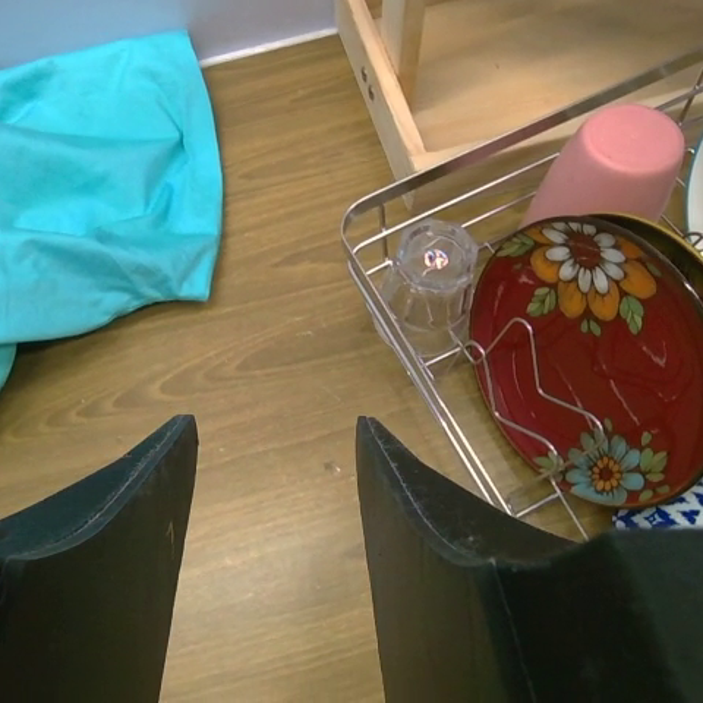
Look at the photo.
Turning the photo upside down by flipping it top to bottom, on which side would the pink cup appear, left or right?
Right.

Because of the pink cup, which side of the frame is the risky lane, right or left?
Right.

